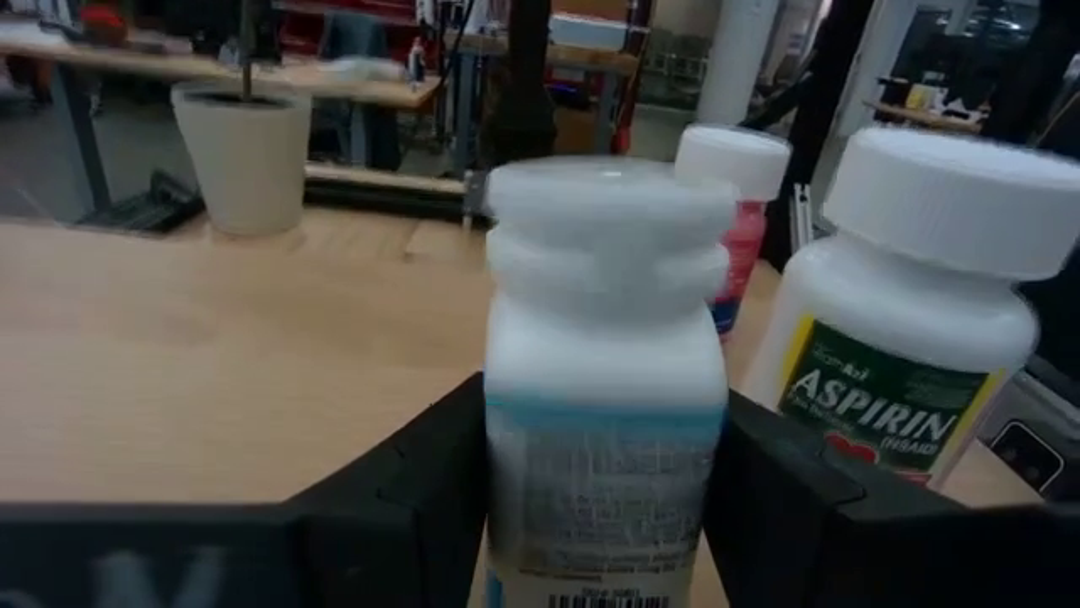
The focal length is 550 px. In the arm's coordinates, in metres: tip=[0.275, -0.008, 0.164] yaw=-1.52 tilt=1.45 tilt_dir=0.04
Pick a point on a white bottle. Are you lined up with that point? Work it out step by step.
White bottle: pixel (603, 389)
Where the gripper would land if lowered vertically: (594, 404)
Error right in the image ~ -0.004 m
Error up in the image ~ -0.028 m, after correcting for the viewing angle (in raw pixels, the point is above the landing spot)
Image right, in the arm's axes = (cos(yaw), sin(yaw)) = (cos(-1.52), sin(-1.52)) = (0.051, -0.999)
Image up, in the arm's axes = (-sin(yaw), cos(yaw)) = (0.999, 0.051)
Move = error right * image right + error up * image up = -0.004 * (0.051, -0.999) + (-0.028) * (0.999, 0.051) = (-0.028, 0.003) m
Target = tip + move = (0.275, -0.008) + (-0.028, 0.003) = (0.247, -0.005) m
Length of the move = sqrt((-0.028)**2 + 0.003**2) = 0.028 m
Lined up (within 0.02 m)? 0.028 >= 0.02, so no
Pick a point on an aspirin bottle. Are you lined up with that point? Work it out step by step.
Aspirin bottle: pixel (913, 330)
Where the gripper would land if lowered vertically: (594, 404)
Error right in the image ~ 0.059 m
Error up in the image ~ 0.003 m
Image right, in the arm's axes = (cos(yaw), sin(yaw)) = (cos(-1.52), sin(-1.52)) = (0.051, -0.999)
Image up, in the arm's axes = (-sin(yaw), cos(yaw)) = (0.999, 0.051)
Move = error right * image right + error up * image up = 0.059 * (0.051, -0.999) + 0.003 * (0.999, 0.051) = (0.006, -0.059) m
Target = tip + move = (0.275, -0.008) + (0.006, -0.059) = (0.281, -0.067) m
Length of the move = sqrt(0.006**2 + (-0.059)**2) = 0.059 m
Lined up (within 0.02 m)? 0.059 >= 0.02, so no
